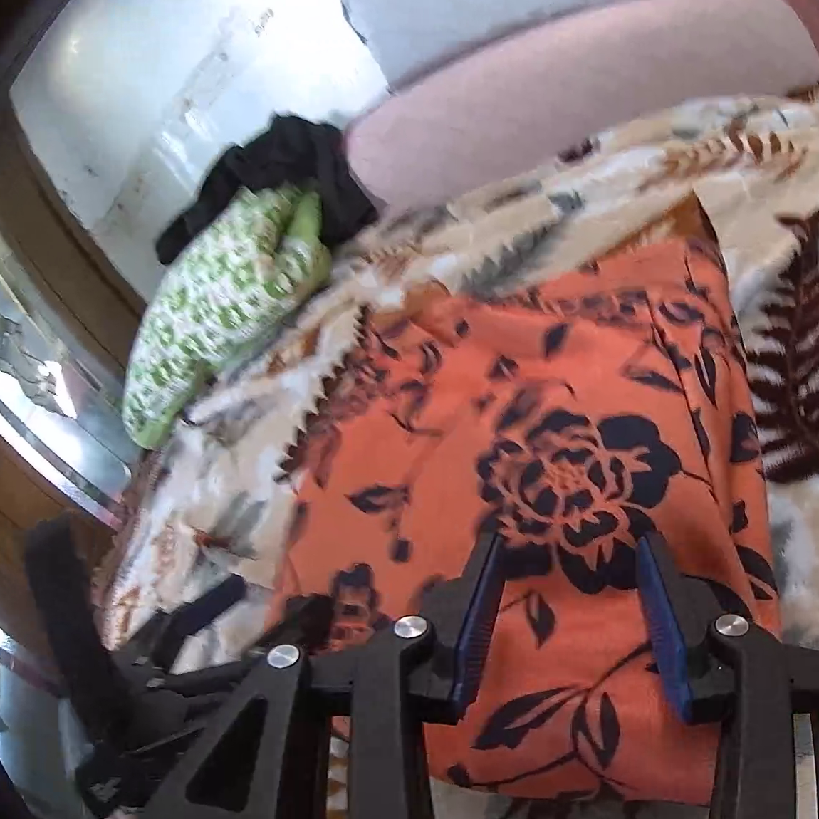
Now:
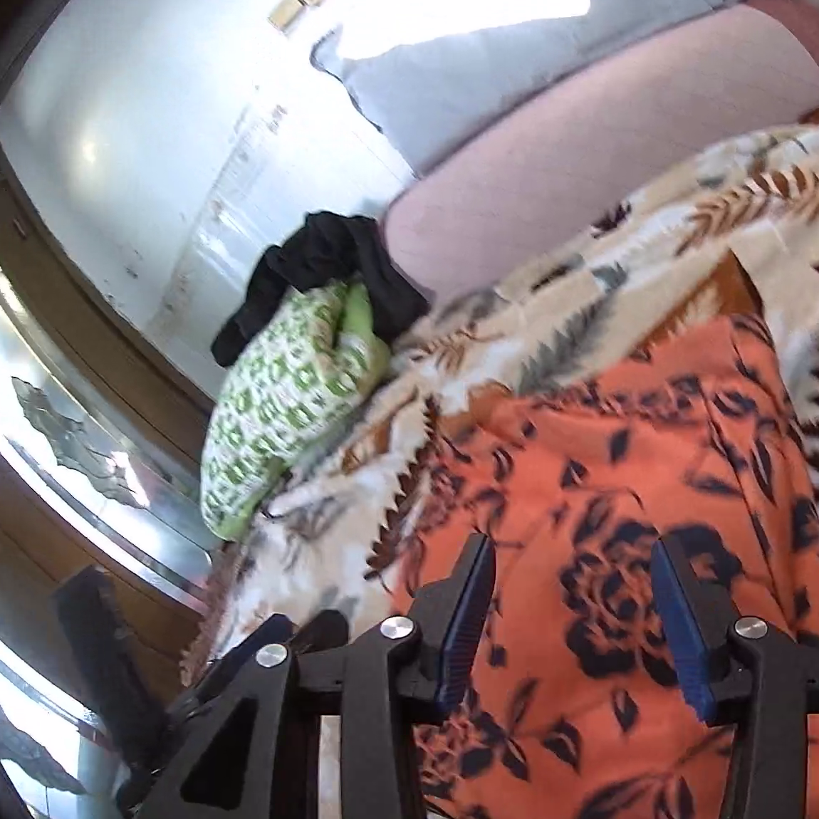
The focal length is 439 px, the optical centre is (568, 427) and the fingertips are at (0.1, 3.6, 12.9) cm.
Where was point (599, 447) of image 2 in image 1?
[533, 341]
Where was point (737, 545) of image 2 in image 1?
[674, 439]
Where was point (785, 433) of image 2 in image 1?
[730, 350]
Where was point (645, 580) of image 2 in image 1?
[569, 471]
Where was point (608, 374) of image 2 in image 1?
[551, 283]
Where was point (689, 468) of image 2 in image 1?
[627, 362]
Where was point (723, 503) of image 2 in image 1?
[662, 395]
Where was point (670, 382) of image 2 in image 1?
[615, 292]
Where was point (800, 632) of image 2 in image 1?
[739, 545]
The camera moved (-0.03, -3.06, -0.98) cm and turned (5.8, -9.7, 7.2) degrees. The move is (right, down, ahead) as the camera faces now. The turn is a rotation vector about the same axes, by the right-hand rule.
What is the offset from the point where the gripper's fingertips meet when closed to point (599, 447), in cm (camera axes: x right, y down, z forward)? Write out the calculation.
Match in image 1: (533, 341)
Lens distortion: small
Without the rotation = (533, 341) rotated by (-5.8, 9.7, -7.2) degrees = (600, 387)
Disparity in y = 387 − 447 = -60 px
Pixels from centre = 387 − 427 = -40 px
Depth = (focal length × move down − pixels from centre × move ahead) / disparity = (439 × (-3.06) − (-40) × (-0.98)) / (-60) = (-1343.34 − 39.2) / (-60) = -1382.54 / (-60) = 23.0 cm
Right of the camera = (x − centre x) × depth / focal length = (599 − 568) × 23.0 / 439 = 1.6 cm
Down from the camera = (y − centre y) × depth / focal length = (447 − 427) × 23.0 / 439 = 1.0 cm
Offset = (right, down, depth) − fingertips = (1.6, 1.0, 23.0) − (0.1, 3.6, 12.9) = (1.5, -2.6, 10.1) cm
Would the fingertips close on that exact spot? no
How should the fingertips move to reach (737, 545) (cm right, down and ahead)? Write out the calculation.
Match in image 1: (674, 439)
Lens distortion: too large to triangulate
Depth by eye ≈ 14.6 cm
Right of the camera ≈ 6.1 cm
Down from the camera ≈ 4.2 cm
Offset = (right, down, depth) − fingertips = (6.1, 4.2, 14.6) − (0.1, 3.6, 12.9) = (6.0, 0.6, 1.7) cm
Would the fingertips close on that exact spot? no
